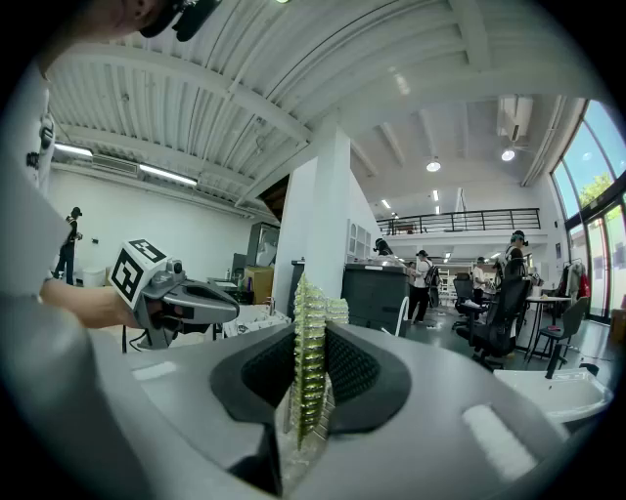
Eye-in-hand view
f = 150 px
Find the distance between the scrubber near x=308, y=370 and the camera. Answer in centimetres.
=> About 8.5 centimetres from the camera.
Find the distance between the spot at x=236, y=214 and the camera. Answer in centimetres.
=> About 378.0 centimetres from the camera.
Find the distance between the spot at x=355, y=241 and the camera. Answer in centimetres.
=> About 248.6 centimetres from the camera.
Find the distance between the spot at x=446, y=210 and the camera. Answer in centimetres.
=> About 413.9 centimetres from the camera.
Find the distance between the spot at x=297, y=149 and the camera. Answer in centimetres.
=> About 154.1 centimetres from the camera.
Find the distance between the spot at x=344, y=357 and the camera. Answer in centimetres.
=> About 7.7 centimetres from the camera.
